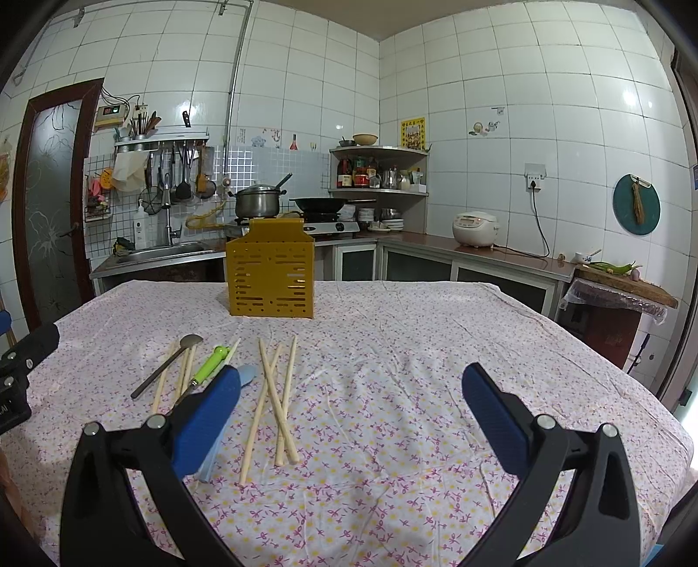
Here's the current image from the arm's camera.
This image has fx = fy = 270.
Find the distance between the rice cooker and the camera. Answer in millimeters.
1326

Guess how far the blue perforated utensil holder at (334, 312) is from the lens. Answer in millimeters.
not found

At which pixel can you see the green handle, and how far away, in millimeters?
(210, 367), 281 millimetres

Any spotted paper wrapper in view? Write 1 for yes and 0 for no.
0

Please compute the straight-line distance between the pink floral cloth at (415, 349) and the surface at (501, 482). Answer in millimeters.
227

